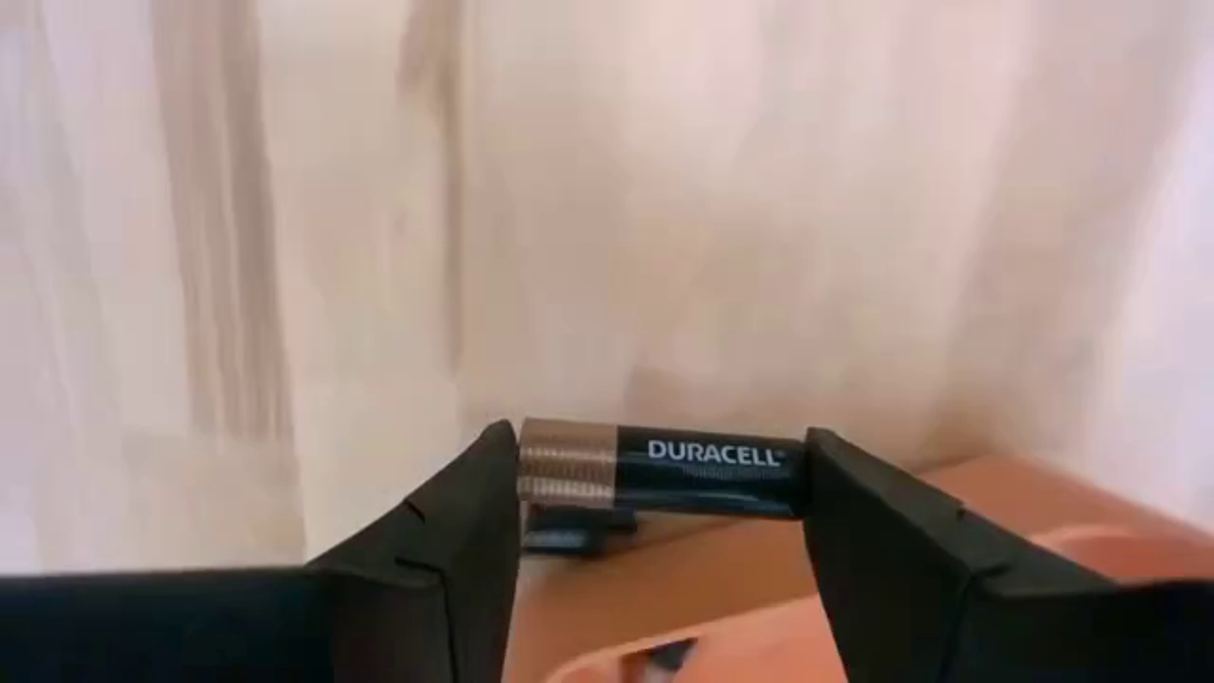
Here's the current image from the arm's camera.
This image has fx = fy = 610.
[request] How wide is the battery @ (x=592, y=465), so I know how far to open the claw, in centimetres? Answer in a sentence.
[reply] Width-wise, the battery @ (x=592, y=465) comes in at 1.2 cm.
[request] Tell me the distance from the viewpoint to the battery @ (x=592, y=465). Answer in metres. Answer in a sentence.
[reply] The estimated depth of the battery @ (x=592, y=465) from the camera is 0.092 m.
